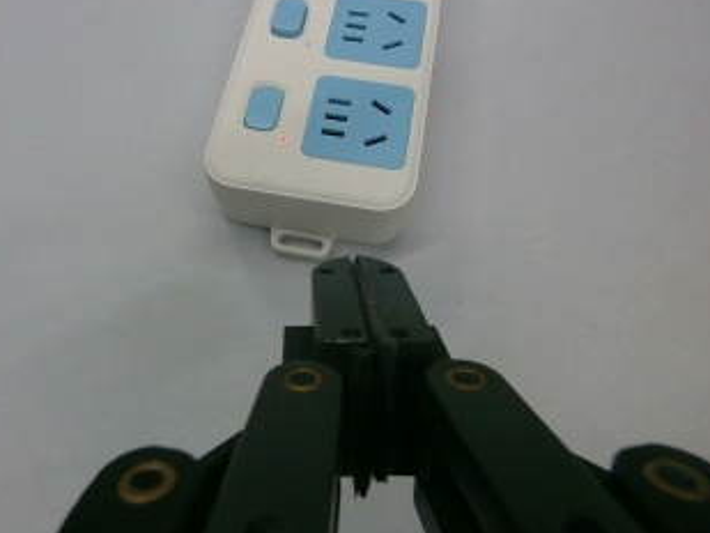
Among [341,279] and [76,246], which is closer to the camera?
[341,279]

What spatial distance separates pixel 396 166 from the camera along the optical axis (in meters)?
0.163

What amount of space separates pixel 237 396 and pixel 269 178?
72 mm

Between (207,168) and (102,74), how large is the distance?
9.2cm

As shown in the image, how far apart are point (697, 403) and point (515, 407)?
13.9 centimetres

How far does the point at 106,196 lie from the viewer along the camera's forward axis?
184 millimetres

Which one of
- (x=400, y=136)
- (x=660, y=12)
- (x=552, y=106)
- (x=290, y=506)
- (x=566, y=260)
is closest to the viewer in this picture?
(x=290, y=506)

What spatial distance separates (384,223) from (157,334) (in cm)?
8.6

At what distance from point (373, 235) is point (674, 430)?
0.114 meters

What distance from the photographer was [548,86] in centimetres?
21.7

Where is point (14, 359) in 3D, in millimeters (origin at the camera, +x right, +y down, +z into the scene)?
(-116, 32, 159)

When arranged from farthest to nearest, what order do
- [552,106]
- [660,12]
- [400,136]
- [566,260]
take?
[660,12]
[552,106]
[566,260]
[400,136]

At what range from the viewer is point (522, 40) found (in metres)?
0.226

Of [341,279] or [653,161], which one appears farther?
[653,161]

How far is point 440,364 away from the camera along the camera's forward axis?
78 mm

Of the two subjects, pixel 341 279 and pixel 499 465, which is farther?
pixel 341 279

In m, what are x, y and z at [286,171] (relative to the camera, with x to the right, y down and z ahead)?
(-0.023, -0.031, 0.160)

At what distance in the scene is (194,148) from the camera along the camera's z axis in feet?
0.637

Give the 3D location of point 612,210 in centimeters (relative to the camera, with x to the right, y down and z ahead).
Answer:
(9.7, -2.1, 19.6)

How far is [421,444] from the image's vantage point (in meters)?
0.078

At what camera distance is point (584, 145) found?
0.207m

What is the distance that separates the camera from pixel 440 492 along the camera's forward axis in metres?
0.072

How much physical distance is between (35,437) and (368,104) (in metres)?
0.155
